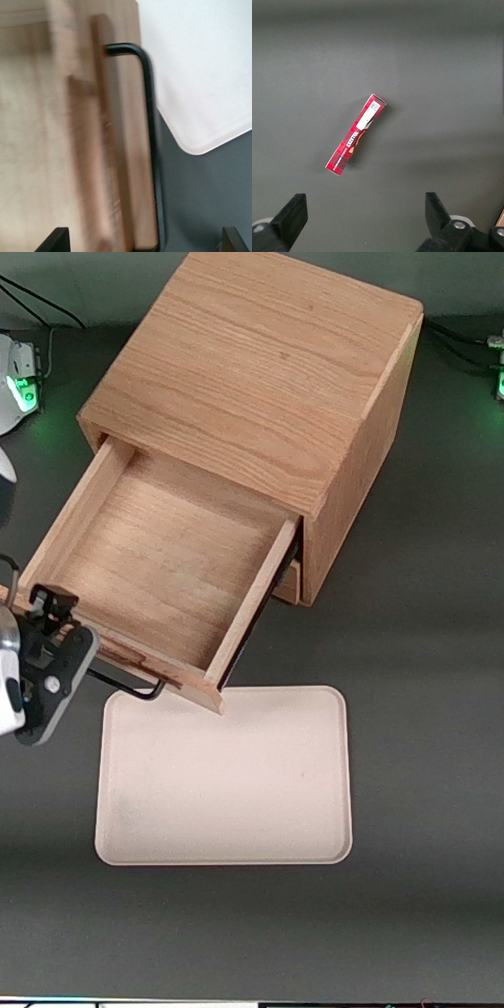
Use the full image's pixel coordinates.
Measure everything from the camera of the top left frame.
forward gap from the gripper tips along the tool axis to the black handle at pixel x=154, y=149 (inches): 2
